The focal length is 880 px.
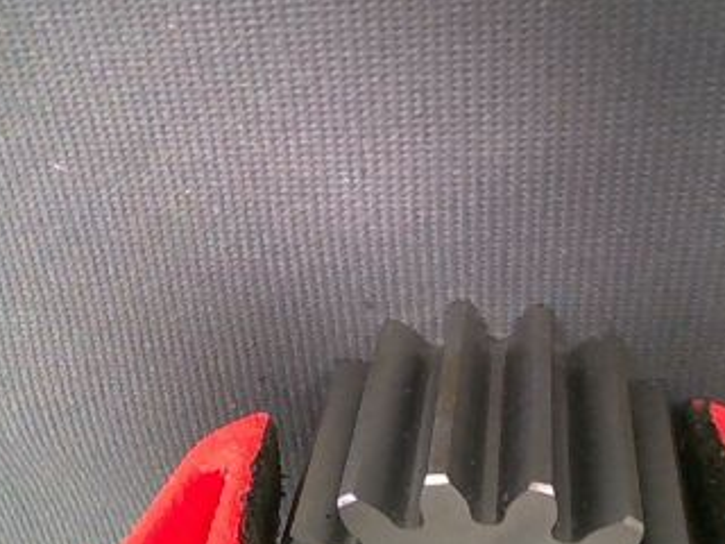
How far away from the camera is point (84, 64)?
0.085 m

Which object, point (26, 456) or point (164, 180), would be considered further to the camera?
point (26, 456)

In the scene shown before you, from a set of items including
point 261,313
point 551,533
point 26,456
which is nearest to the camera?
point 551,533

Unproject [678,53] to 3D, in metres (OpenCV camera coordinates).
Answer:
(0.027, -0.019, 0.074)

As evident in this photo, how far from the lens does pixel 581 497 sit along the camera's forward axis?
0.078 m

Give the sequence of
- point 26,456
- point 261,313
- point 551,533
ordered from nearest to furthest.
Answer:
point 551,533
point 261,313
point 26,456

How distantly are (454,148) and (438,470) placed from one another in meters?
0.030

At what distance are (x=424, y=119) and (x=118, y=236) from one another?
37 mm

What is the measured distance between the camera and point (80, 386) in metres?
0.110

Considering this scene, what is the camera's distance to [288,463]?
0.357 ft

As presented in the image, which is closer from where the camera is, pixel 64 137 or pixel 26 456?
pixel 64 137

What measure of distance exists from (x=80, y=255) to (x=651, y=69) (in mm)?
63

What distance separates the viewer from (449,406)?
81 mm

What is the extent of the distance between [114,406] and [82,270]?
0.020 meters

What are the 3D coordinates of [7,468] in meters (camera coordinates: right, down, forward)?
(-0.048, 0.026, 0.121)

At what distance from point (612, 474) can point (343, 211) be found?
0.036 meters

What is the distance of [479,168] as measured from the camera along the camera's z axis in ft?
0.274

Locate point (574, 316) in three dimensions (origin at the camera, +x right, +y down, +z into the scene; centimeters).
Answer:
(2.2, 0.5, 9.2)

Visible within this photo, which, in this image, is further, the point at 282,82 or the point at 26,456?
the point at 26,456

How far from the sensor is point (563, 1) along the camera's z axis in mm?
73

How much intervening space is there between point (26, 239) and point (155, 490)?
3.9cm

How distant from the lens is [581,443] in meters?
0.082

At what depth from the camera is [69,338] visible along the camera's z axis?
106 millimetres
